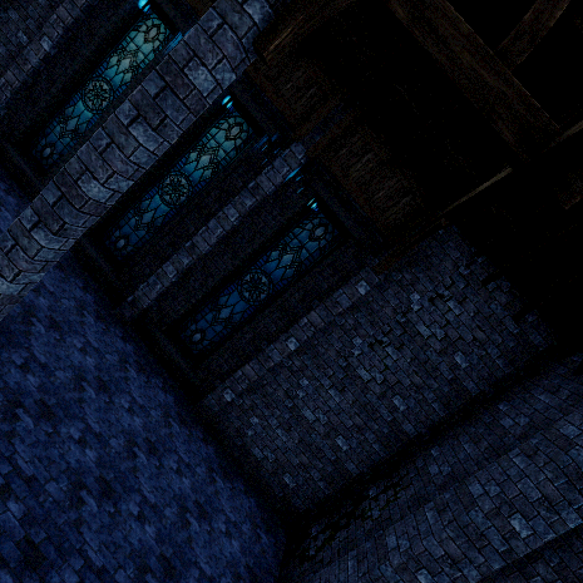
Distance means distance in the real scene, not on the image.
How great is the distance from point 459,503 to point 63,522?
5.46 metres

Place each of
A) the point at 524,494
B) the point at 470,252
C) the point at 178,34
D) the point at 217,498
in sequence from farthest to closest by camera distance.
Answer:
the point at 178,34, the point at 470,252, the point at 217,498, the point at 524,494

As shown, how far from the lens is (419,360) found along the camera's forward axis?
28.4ft

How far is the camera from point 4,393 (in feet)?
17.7

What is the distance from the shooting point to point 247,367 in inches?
355

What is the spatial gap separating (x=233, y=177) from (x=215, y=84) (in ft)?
16.1

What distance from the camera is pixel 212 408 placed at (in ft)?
30.1

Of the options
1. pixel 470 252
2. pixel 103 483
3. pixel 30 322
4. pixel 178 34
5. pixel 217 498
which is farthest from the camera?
pixel 178 34

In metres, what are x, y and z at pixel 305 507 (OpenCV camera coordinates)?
(0.31, 5.04, 9.04)

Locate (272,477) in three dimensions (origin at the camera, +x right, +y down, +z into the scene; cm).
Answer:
(-45, 438, 912)

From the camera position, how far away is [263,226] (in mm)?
9148

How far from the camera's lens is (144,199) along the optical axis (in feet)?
31.9

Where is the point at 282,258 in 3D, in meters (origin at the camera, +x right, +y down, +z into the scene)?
(-0.23, -0.72, 9.36)

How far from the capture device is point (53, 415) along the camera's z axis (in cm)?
584

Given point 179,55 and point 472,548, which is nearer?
point 179,55

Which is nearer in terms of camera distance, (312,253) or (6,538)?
(6,538)

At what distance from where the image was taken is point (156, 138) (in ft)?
14.2

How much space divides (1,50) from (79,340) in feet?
24.6

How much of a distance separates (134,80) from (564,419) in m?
10.5

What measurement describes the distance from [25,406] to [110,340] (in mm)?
3047

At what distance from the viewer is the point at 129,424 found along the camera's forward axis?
7140 millimetres

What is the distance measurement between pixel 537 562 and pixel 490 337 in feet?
13.3

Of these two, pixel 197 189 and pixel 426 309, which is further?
pixel 197 189
